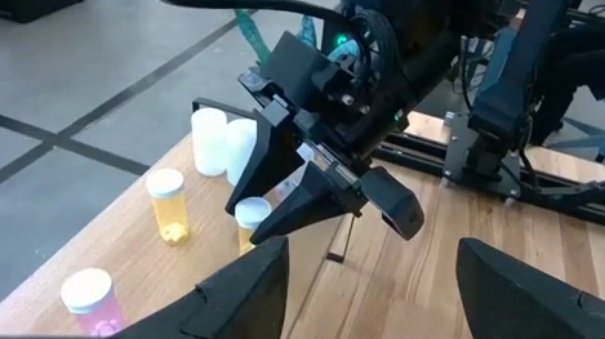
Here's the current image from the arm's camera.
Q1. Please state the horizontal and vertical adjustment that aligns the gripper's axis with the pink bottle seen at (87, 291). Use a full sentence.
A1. Pointing the fingers straight at the pink bottle seen at (87, 291) calls for a shift of 160 millimeters left and 86 millimeters down.

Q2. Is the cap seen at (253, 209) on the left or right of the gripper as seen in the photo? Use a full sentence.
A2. To grasp the cap seen at (253, 209), the jaws have to slide left.

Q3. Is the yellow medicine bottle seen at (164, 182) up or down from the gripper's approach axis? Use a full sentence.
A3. To aim directly at the yellow medicine bottle seen at (164, 182), the end effector must shift, in its own frame, down.

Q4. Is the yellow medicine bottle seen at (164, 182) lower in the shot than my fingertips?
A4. No.

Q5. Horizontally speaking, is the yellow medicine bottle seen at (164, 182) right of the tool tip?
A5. No

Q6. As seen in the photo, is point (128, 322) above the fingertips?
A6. No.

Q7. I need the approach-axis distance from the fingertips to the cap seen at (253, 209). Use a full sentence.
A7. The approach-axis offset between the TCP and the cap seen at (253, 209) is 182 millimeters.

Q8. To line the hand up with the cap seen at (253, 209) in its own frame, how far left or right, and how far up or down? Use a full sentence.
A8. The alignment correction needed for the cap seen at (253, 209) in the gripper's frame is 76 millimeters left and 65 millimeters down.

